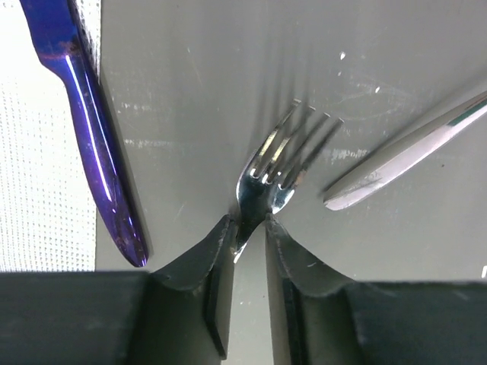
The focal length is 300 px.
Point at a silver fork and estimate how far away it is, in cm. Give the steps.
Pixel: (268, 182)
Edges: (248, 163), (292, 194)
Size in the image = √((292 - 248)² + (194 - 163)²) = 54 px
Physical size ≈ 2.6 cm
Depth = focal length · physical size / size in the image = 300 · 2.6 / 54 = 14.4 cm
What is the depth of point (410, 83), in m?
0.125
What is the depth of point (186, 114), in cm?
13.0
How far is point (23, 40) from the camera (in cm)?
11.8
